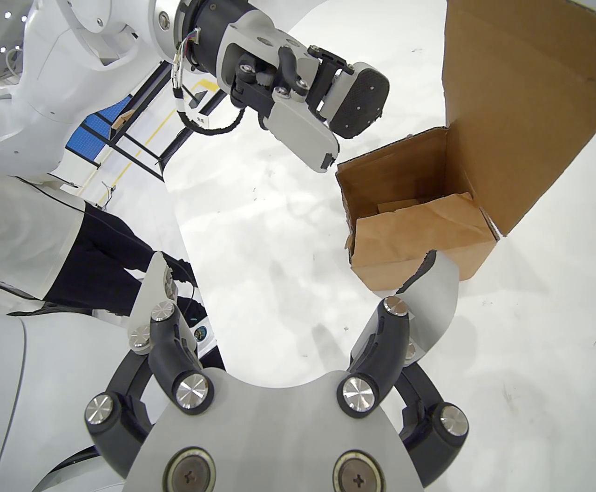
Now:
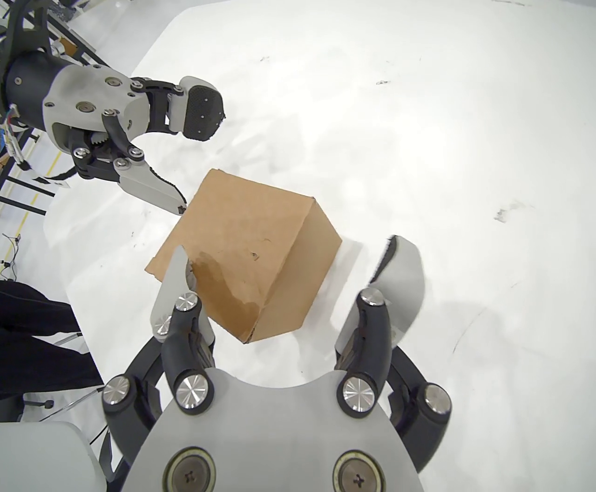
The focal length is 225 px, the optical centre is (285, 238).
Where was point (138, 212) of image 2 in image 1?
[259, 177]
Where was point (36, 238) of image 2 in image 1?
[128, 192]
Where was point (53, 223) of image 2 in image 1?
[171, 174]
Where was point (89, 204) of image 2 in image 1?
[210, 164]
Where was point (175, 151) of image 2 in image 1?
hidden
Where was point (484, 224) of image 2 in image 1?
out of view
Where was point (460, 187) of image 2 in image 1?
out of view
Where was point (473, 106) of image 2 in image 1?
out of view
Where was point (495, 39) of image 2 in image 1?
out of view
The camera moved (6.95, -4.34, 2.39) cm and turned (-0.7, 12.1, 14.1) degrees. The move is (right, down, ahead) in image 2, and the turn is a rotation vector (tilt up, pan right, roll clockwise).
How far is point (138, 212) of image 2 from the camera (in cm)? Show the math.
In image 1: (259, 177)
Lens distortion: small
With the camera's turn undone = (259, 177) rotated by (0.7, -12.1, -14.1) degrees = (194, 185)
Disparity in x = 194 − 138 = 56 px
Pixels from centre = 194 − 285 = -91 px
Depth = (focal length × move right − pixels from centre × move ahead) / disparity = (225 × 6.95 − (-91) × 2.39) / 56 = (1563.75 − (-217.49)) / 56 = 1781.24 / 56 = 31.8 cm
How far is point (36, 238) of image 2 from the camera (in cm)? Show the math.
In image 1: (128, 192)
Lens distortion: too large to triangulate
Estimated depth ≈ 205.6 cm
